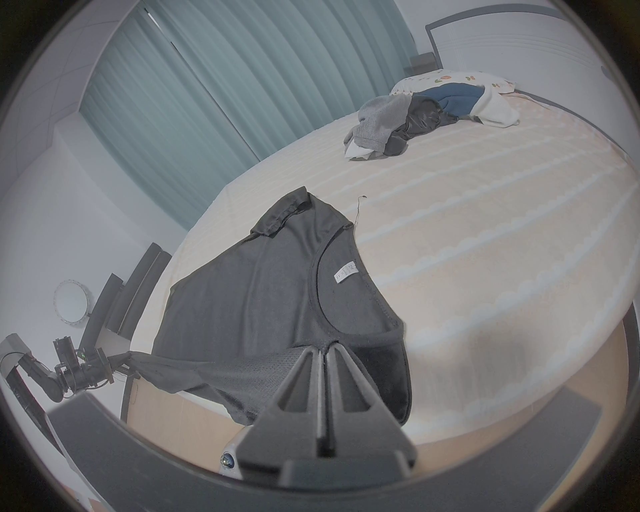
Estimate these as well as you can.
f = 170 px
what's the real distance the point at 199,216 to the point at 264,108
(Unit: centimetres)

roughly 160.4 cm

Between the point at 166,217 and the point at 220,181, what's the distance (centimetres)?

roughly 112.0 cm

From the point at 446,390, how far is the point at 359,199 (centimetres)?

roughly 29.8 cm

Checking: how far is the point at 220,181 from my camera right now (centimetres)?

roughly 163.3 cm

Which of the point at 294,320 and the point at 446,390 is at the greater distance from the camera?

the point at 294,320

